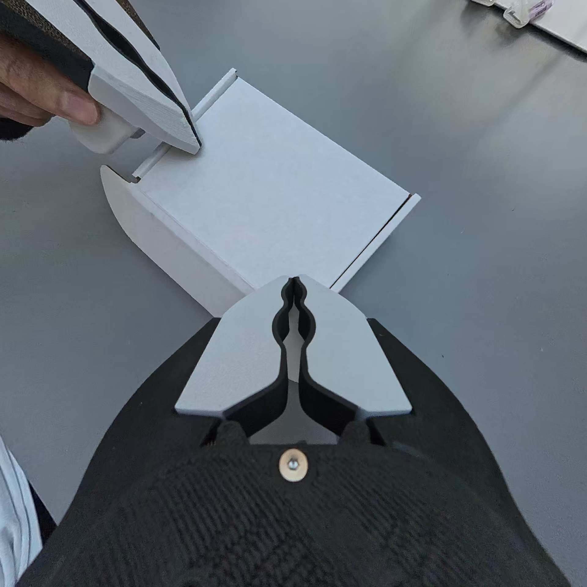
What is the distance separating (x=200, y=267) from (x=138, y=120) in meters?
0.086

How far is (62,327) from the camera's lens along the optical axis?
20.4 cm

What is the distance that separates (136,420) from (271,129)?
176mm

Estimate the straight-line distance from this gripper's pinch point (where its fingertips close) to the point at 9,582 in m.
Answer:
0.345

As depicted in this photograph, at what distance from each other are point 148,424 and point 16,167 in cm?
32.5

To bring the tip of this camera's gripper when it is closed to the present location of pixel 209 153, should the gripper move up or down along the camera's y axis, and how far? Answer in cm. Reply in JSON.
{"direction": "up", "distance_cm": 8.5}

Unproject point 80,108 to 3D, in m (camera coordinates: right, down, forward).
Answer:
(-0.113, -0.098, 0.131)

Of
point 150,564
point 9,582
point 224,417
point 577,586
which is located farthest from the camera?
point 9,582

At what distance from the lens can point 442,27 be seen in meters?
0.233

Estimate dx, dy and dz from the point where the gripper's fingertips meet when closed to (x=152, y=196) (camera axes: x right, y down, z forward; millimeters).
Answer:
(-92, -56, 16)

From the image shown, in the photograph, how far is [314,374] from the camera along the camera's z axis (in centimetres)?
7.4

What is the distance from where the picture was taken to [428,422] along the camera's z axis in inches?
2.42

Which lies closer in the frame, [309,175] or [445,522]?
[445,522]

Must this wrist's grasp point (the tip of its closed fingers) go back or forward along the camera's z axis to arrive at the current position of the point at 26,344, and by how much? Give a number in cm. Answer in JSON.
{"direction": "forward", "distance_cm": 5.9}

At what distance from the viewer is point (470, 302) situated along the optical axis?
0.188 metres

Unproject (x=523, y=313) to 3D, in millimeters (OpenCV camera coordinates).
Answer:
(172, 15, 184)

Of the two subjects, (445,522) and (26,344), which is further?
(26,344)

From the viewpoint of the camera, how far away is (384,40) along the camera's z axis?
9.23 inches

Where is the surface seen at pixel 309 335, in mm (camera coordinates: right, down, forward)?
(6, 15, 90)

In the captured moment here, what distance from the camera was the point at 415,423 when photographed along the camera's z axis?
6.1cm

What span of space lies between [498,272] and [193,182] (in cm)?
23.3

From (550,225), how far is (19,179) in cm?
46.5

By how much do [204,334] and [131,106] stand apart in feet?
0.431

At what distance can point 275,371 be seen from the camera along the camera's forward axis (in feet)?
0.245

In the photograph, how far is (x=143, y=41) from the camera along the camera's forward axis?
142mm

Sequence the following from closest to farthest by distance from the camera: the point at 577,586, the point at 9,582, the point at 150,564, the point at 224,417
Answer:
1. the point at 150,564
2. the point at 224,417
3. the point at 577,586
4. the point at 9,582

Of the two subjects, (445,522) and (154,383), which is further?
(154,383)
